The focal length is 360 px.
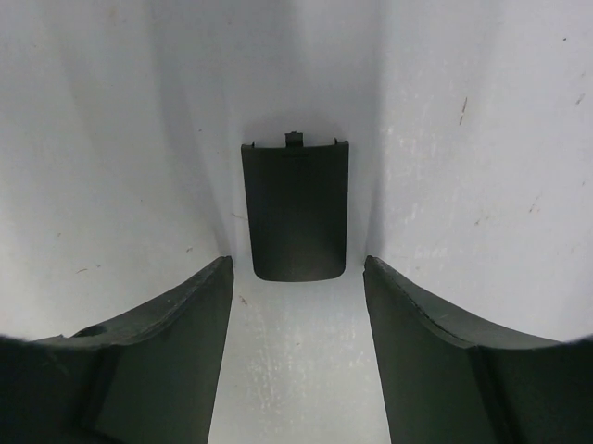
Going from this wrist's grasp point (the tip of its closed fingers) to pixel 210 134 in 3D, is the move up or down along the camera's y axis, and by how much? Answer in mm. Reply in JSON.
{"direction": "up", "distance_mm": 49}

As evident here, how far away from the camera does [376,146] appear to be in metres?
0.134

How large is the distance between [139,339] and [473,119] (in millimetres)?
126

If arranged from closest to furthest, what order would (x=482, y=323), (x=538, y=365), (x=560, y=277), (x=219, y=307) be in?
(x=538, y=365), (x=482, y=323), (x=219, y=307), (x=560, y=277)

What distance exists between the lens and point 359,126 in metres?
0.130

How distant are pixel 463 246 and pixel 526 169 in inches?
1.50

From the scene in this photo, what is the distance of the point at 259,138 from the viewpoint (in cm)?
13.2

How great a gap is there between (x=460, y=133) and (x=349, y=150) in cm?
4.1

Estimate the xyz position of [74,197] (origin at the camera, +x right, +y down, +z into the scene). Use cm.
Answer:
(-8.9, -1.1, 14.1)

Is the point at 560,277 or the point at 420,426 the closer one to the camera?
the point at 420,426

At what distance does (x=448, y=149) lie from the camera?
0.134m

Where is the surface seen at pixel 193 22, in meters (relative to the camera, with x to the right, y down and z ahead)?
(-0.035, -0.065, 0.116)

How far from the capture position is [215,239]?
15.0 cm

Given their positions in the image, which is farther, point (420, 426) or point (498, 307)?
point (498, 307)

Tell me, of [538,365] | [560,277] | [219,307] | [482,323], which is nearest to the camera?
[538,365]

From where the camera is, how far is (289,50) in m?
0.120

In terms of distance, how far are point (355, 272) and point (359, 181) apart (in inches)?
1.63

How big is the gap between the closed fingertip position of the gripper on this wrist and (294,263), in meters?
0.002

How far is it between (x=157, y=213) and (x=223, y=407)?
0.116 m

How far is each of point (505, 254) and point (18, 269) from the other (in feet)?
0.689

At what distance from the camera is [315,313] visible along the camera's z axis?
6.55 inches

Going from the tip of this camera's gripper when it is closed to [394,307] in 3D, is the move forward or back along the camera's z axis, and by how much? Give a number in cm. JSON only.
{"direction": "back", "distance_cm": 4.8}

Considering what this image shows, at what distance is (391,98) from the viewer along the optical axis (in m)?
0.126

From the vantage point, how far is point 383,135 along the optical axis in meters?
0.132

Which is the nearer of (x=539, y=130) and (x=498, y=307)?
(x=539, y=130)

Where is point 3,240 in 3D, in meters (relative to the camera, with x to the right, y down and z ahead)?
(-0.124, 0.007, 0.149)

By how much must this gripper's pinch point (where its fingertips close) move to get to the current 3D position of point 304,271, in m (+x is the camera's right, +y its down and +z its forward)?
(0.003, 0.003, 0.002)
